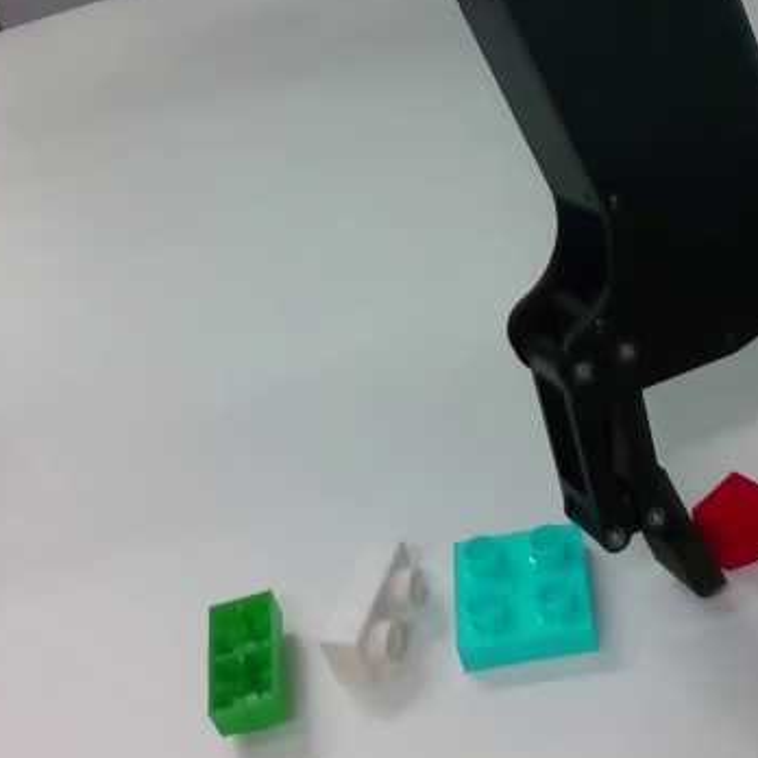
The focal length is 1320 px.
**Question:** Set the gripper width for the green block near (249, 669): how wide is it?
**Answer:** 1.8 centimeters

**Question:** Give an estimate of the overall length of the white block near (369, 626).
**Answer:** 3.4 centimeters

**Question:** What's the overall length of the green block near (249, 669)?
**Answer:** 3.3 centimeters

